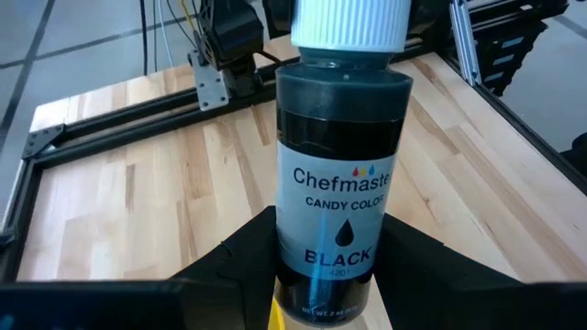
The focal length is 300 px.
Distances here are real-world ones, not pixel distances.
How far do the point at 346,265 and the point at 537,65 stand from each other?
79.15 inches

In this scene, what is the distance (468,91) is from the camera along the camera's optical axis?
1.608ft

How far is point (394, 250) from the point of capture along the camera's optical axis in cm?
8.1

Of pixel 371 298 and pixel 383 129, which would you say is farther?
pixel 371 298

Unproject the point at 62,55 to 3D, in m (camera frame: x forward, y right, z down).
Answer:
(2.261, -1.795, -0.864)

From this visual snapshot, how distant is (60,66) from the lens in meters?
2.184

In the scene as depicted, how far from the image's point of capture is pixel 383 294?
0.089m

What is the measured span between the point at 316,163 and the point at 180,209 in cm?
38.8

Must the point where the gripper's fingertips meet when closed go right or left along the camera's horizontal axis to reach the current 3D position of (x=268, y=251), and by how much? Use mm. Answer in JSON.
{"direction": "left", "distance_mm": 18}

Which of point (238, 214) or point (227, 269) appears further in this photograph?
point (238, 214)

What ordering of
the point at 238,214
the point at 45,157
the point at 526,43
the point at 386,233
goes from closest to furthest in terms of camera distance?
the point at 386,233 < the point at 238,214 < the point at 45,157 < the point at 526,43

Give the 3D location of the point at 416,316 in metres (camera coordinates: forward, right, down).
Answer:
(0.070, 0.029, 0.035)

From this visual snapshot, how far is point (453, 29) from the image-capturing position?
1.629 ft

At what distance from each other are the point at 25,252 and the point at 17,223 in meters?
0.044

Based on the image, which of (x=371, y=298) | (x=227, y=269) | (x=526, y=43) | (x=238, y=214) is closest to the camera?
(x=227, y=269)

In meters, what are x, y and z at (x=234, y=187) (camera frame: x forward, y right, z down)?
(0.430, -0.089, 0.029)

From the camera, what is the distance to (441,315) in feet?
0.198

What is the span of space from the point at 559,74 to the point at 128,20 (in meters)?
3.002

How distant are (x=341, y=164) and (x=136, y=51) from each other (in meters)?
2.582

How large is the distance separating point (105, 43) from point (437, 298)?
113.20 inches

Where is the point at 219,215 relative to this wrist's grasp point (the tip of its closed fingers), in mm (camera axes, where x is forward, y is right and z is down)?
(296, -115, 47)

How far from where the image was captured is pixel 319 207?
7.7 centimetres

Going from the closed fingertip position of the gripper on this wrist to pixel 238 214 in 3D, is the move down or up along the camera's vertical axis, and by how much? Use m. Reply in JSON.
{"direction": "down", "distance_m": 0.045}

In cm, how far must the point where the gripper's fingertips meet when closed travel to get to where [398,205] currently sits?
30.6

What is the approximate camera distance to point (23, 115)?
1.910m

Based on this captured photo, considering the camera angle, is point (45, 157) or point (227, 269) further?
point (45, 157)

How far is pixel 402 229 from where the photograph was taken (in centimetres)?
8.6
